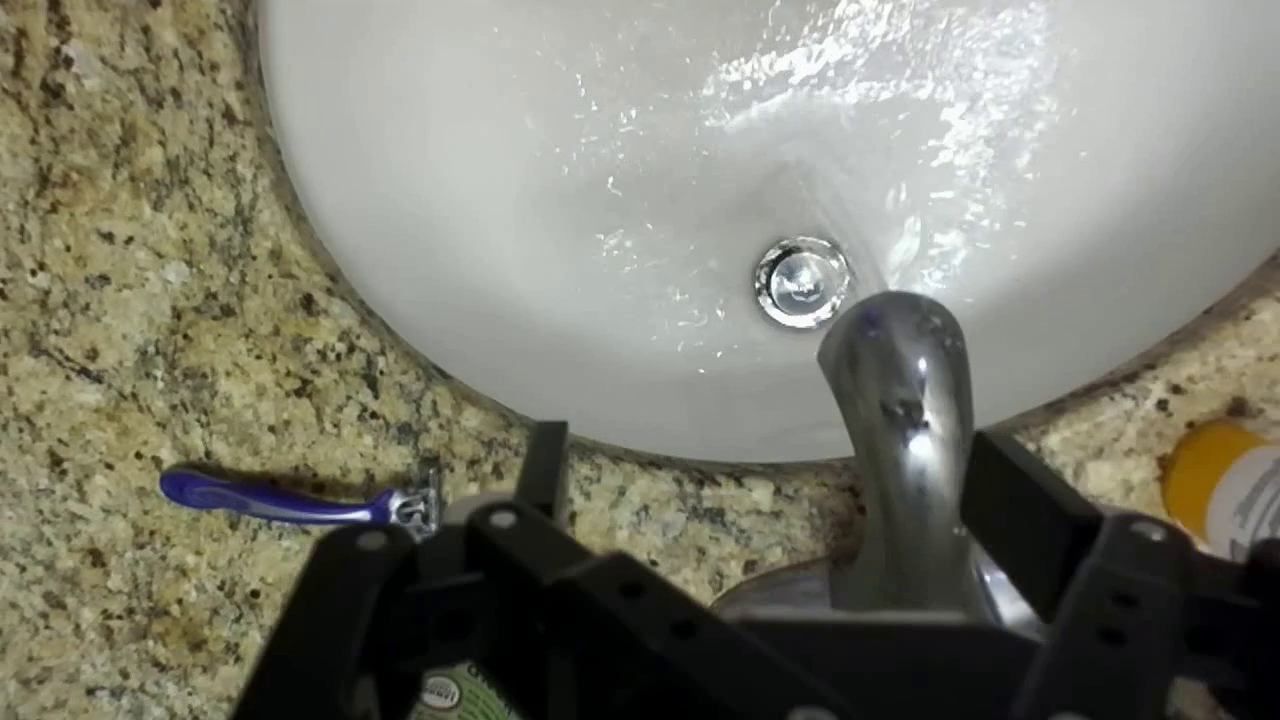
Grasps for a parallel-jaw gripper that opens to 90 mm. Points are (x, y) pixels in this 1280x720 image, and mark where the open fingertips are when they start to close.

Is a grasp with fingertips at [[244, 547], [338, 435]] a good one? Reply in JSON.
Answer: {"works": true}

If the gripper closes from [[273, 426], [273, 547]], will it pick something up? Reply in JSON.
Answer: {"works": true}

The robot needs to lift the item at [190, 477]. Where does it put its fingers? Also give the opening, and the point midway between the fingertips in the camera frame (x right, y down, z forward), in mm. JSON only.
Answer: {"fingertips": [[294, 453], [306, 529]], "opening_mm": 34, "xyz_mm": [-142, 54, 307]}

